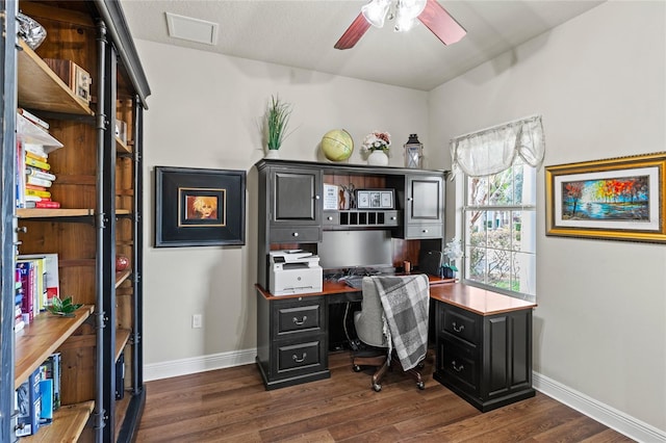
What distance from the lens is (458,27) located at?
74.5 inches

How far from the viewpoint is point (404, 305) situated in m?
2.72

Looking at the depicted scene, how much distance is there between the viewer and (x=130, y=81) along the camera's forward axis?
2.11 meters

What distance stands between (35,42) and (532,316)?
3364 millimetres

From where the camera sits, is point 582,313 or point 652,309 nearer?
point 652,309

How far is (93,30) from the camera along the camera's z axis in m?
1.51

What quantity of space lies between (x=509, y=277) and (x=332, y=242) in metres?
1.66

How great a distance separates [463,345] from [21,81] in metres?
2.89

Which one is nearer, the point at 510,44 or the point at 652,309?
the point at 652,309

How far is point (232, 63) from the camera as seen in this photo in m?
3.17

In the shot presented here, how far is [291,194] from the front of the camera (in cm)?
296

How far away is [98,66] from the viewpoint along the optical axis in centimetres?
149

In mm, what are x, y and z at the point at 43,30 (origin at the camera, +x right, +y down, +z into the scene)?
(-1018, -671, 1224)

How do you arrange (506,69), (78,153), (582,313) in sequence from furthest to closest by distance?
(506,69) > (582,313) > (78,153)

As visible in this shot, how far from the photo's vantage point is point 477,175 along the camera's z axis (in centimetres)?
332

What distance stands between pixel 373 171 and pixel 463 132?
3.44 ft

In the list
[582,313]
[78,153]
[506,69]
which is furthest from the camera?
[506,69]

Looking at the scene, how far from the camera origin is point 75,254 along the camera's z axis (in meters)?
1.51

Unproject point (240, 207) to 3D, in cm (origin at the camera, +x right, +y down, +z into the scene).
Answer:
(-84, -13, 318)

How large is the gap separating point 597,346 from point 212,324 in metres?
3.01

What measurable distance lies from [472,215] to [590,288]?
1309 mm

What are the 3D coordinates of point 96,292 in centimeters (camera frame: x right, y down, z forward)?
(-101, 31, 149)

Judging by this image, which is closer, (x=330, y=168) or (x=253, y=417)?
(x=253, y=417)
